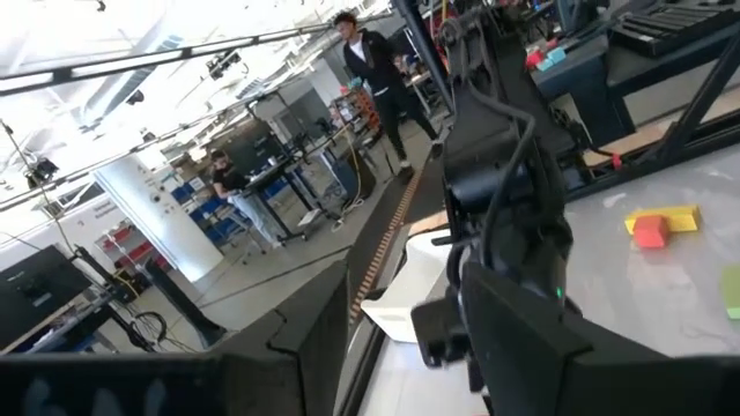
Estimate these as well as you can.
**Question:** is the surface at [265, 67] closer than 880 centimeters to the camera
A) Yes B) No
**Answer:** A)

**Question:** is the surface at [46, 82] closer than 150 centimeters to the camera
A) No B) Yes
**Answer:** A)

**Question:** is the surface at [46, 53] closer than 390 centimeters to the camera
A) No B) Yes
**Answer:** B)

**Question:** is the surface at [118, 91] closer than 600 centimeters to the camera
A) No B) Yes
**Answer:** B)

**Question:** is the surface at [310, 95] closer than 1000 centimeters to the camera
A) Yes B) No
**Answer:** A)

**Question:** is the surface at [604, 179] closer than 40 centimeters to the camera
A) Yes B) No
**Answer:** B)

